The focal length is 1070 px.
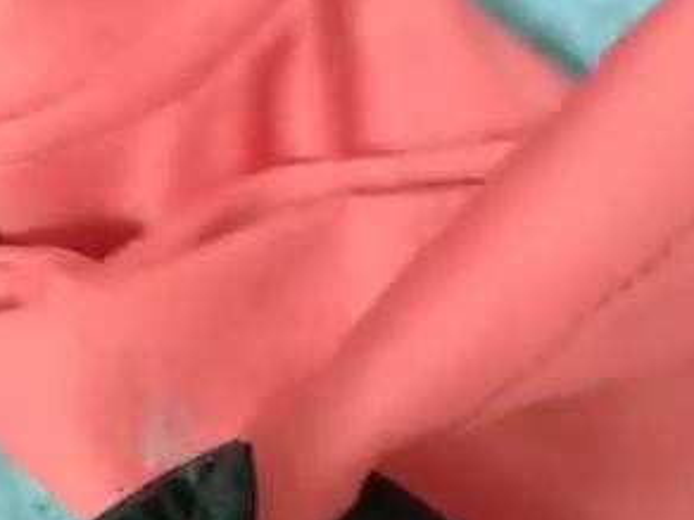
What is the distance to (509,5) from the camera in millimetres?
184

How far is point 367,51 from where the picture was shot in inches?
6.76

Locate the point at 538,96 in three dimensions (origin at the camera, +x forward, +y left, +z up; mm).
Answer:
(175, -31, 27)

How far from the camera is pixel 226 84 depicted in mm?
171

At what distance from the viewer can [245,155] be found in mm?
174

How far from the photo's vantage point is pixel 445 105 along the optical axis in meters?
0.17

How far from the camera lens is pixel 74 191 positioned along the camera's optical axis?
173 mm

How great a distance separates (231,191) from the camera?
17.3cm

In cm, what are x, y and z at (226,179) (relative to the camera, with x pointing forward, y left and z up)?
(17.5, 1.9, 1.3)

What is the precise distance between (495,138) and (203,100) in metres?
0.05

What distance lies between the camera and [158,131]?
17.1 cm

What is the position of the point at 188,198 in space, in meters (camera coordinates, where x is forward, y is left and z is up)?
(0.174, 0.026, 0.010)

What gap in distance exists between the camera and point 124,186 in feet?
0.57
